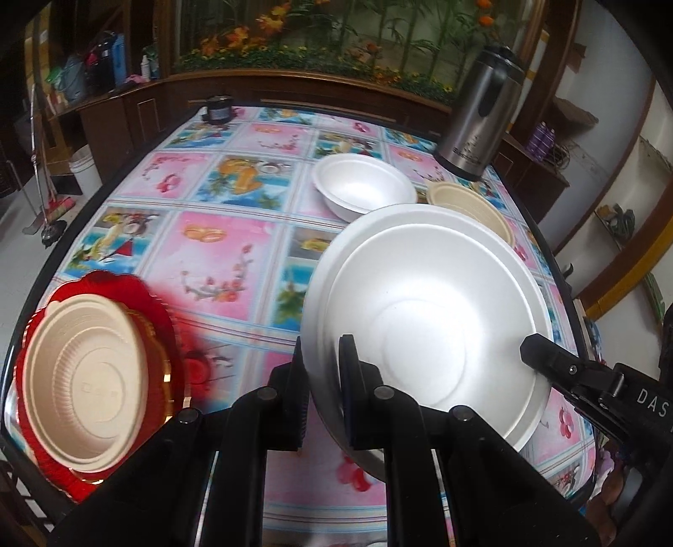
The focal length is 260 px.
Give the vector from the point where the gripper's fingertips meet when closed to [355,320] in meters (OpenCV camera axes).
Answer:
(0.018, -0.010, 0.010)

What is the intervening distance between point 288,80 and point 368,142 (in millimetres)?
833

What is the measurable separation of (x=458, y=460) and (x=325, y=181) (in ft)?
1.021

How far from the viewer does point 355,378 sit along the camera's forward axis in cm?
8.6

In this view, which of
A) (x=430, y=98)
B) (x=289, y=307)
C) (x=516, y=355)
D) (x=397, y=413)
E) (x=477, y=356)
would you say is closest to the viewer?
(x=397, y=413)

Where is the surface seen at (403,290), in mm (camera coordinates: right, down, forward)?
(50, 9, 156)

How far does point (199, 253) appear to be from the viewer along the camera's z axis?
0.255 metres

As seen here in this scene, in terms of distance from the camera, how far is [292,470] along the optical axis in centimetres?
15.3

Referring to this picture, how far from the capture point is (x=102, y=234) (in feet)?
0.812

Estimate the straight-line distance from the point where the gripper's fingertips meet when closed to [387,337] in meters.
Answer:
0.042

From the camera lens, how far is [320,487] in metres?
0.146

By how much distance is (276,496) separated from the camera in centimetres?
13.7

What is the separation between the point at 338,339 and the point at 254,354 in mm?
117

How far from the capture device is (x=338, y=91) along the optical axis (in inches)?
39.09

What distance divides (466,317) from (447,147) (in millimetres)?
445

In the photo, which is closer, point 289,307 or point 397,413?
point 397,413

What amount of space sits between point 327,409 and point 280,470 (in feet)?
0.377

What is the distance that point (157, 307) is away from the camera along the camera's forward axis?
0.555 feet

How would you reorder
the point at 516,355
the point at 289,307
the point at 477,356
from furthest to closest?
the point at 289,307, the point at 477,356, the point at 516,355

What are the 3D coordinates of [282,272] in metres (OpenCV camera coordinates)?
(-0.041, -0.004, 0.257)

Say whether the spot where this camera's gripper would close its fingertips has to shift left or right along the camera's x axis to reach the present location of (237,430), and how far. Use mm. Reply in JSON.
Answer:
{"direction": "left", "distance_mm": 24}

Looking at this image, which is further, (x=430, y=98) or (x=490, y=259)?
(x=430, y=98)

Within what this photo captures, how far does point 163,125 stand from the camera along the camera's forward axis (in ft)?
3.513

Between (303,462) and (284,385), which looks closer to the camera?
(284,385)

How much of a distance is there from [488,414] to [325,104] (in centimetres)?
130.3

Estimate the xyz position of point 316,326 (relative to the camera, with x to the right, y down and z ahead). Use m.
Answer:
(-0.003, 0.021, 0.106)

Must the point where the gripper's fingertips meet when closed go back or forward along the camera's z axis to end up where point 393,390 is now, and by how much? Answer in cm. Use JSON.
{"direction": "back", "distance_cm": 5.3}
